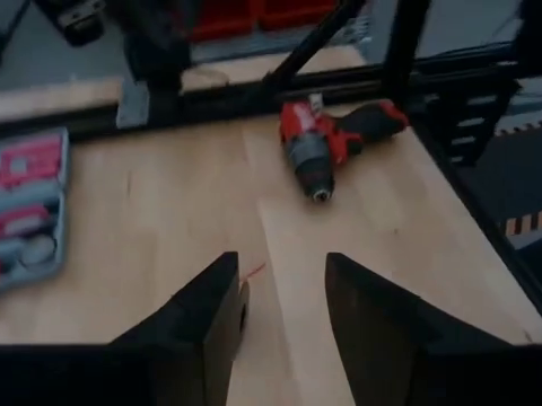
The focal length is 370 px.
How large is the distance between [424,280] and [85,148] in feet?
1.649

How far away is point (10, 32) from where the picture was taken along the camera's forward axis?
2.565 metres

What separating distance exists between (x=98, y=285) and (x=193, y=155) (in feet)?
0.737

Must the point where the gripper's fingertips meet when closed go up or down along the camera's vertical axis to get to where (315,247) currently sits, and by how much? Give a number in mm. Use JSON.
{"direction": "down", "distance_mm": 31}

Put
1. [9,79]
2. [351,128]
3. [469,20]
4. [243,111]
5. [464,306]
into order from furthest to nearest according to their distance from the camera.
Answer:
[469,20], [9,79], [243,111], [351,128], [464,306]

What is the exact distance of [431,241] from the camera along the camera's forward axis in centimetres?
42.2

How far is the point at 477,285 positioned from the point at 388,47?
1.187ft

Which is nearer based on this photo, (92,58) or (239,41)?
(239,41)

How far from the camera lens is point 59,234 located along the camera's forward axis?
417mm

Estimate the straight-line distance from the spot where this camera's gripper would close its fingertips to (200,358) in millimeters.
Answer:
55

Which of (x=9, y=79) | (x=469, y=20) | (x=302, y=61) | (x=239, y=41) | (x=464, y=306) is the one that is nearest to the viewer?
(x=464, y=306)

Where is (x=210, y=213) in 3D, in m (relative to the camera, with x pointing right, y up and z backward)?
(-0.077, -0.014, -0.458)

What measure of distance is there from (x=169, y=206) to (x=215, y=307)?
0.416 m

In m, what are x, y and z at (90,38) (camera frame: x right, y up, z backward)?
(-0.162, 0.148, -0.320)

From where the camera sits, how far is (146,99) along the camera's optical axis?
58.0 cm

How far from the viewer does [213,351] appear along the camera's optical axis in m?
0.066

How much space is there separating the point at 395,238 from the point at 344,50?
427 mm

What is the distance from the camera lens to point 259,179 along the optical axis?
1.619ft

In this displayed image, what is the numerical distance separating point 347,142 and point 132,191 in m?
0.294

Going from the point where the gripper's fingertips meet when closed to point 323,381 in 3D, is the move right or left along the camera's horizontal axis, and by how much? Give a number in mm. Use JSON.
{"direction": "right", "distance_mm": 43}

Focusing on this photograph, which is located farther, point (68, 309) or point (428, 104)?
point (428, 104)

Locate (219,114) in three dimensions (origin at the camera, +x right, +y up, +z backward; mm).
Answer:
(-81, 139, -571)

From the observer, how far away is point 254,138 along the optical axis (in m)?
0.549

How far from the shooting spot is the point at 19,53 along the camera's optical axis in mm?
2423

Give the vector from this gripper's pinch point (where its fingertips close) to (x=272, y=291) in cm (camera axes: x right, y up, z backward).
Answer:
(-0.2, -7.4, -27.8)

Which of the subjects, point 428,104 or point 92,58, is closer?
point 428,104

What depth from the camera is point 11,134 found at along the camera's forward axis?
21.90 inches
